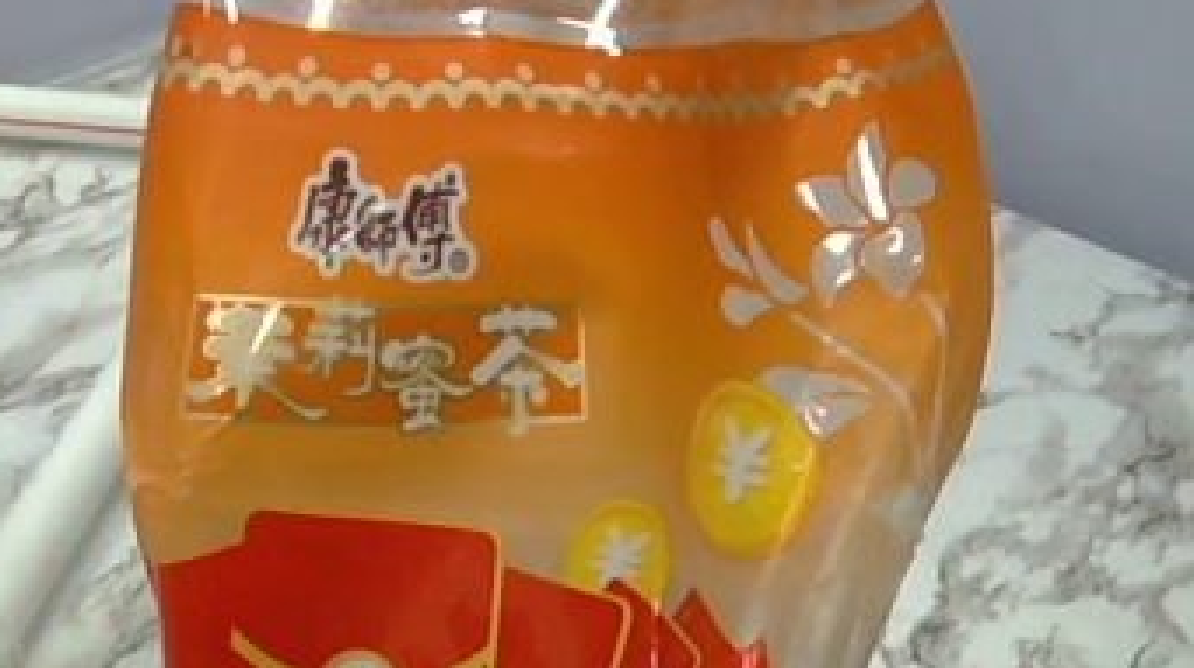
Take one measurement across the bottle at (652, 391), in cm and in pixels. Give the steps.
Physical span ≈ 5.1 cm
Edge pixels: (127, 391), (978, 391)
Span in pixels = 978 - 127 = 851 px
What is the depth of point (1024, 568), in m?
0.50
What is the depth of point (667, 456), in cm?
7.5
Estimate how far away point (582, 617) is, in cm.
7.3
